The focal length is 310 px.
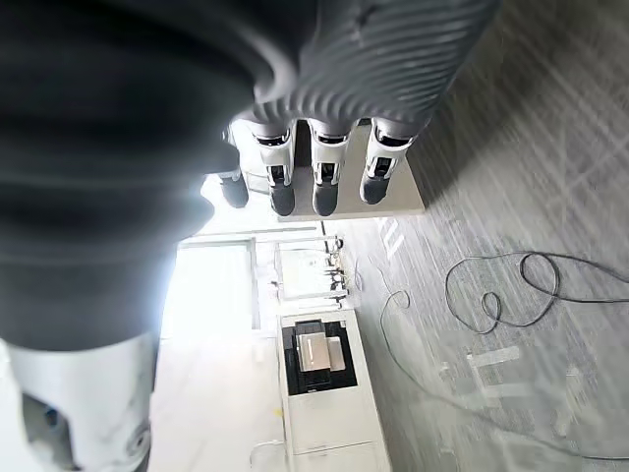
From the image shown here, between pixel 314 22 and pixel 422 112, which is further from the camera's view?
pixel 422 112

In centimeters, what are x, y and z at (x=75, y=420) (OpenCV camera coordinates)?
(-4.8, 3.5, 6.6)

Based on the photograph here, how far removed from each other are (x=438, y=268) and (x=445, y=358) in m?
0.379

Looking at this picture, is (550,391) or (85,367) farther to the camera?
(550,391)

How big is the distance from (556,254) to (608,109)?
0.361 metres

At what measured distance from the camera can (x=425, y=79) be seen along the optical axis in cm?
8.0

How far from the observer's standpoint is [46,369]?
0.061 metres

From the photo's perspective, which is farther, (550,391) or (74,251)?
(550,391)

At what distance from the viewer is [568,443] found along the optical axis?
82.5 centimetres

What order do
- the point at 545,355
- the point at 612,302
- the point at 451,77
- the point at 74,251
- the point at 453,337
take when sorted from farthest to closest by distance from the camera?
the point at 453,337
the point at 545,355
the point at 612,302
the point at 451,77
the point at 74,251

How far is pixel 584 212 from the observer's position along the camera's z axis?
0.766 m

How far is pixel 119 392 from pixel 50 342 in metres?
0.018

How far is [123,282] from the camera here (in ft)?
0.201

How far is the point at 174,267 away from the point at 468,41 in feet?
0.285

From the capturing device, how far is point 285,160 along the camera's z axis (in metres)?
0.152

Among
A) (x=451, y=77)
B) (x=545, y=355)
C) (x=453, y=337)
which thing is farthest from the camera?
(x=453, y=337)

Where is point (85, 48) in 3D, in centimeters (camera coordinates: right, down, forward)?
(-2.9, -2.8, 4.1)

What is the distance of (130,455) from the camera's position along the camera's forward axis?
80mm

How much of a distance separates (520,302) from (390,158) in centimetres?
103.9

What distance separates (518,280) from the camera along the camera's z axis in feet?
3.139

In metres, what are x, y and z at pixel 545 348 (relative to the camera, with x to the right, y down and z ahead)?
(0.702, 0.270, 0.881)

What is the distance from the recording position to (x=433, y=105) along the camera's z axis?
9.4cm

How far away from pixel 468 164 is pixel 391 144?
1166 mm
